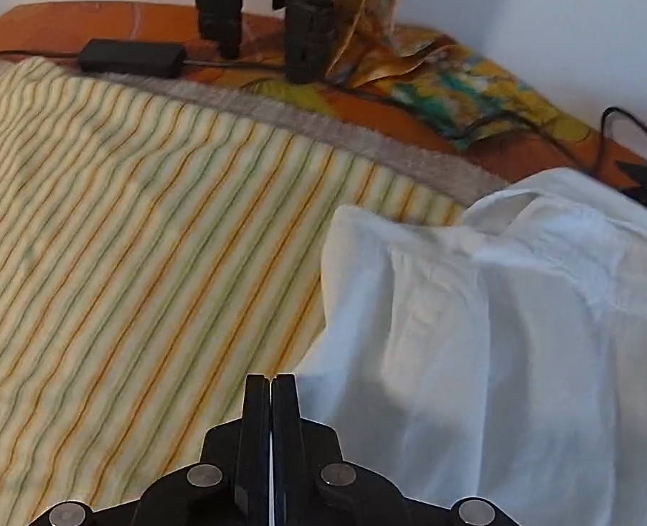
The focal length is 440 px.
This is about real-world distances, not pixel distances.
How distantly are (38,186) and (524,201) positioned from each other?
0.215 metres

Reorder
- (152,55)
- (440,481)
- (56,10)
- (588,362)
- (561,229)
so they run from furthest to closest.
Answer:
(56,10) → (152,55) → (561,229) → (588,362) → (440,481)

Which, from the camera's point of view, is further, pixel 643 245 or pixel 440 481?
pixel 643 245

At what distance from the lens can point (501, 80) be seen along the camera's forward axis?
0.224m

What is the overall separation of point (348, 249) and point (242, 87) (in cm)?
11.6

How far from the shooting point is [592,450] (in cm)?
12.1

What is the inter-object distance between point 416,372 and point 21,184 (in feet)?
0.619

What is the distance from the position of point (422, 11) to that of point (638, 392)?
0.708 ft

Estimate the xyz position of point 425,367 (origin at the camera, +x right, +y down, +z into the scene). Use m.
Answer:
(0.032, 0.031, 0.130)

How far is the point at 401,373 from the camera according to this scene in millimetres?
130

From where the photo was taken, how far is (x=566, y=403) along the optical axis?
0.128 metres

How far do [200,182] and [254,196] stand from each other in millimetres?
24

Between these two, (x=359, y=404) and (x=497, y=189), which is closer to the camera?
(x=359, y=404)

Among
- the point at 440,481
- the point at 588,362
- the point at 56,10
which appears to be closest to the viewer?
the point at 440,481

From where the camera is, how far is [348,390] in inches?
4.97

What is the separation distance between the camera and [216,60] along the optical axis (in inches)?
8.66

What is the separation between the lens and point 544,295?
0.488ft

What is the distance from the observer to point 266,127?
0.189 m

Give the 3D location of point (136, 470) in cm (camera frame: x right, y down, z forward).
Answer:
(-6.1, 7.0, 12.6)

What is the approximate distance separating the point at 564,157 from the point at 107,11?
31.3 cm

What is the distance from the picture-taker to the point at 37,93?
19.5cm

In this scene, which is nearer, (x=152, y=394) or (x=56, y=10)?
(x=152, y=394)

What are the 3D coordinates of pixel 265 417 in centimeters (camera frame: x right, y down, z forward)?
(-1.2, 3.4, 9.4)
